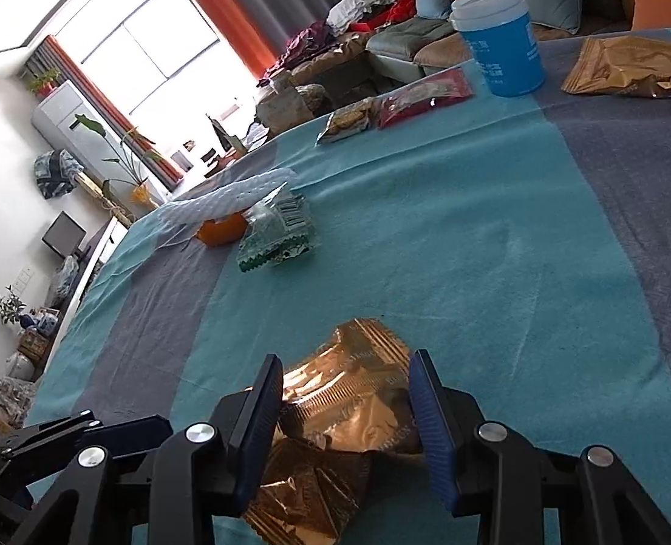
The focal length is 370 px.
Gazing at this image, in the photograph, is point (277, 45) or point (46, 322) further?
point (277, 45)

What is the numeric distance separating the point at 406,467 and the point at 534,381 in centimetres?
4.9

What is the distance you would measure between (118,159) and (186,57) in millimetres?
1328

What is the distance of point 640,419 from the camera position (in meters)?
0.073

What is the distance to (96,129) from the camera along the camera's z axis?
2673 millimetres

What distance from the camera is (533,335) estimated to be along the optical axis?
11.1cm

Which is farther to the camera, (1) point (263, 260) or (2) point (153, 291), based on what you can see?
(2) point (153, 291)

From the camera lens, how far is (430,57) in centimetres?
125.2

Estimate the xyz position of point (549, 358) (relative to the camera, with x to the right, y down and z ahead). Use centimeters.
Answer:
(6.8, 2.8, 10.3)

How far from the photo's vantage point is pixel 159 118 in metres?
3.540

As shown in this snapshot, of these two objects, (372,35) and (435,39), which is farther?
(372,35)

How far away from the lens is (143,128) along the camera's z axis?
323.0cm

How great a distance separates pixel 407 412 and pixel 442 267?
0.231ft

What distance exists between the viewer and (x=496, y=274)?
0.135m

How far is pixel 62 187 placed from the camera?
2502 millimetres

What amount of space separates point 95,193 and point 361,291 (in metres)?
3.399

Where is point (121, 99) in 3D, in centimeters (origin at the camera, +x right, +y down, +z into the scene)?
(-230.3, -185.2, 321.3)
